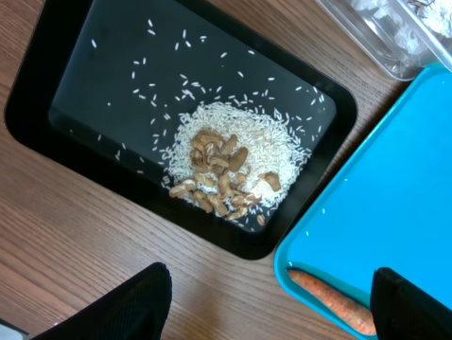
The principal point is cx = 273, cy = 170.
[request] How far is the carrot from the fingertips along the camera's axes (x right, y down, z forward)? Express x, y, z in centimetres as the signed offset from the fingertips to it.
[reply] (8.5, 12.0, 24.2)
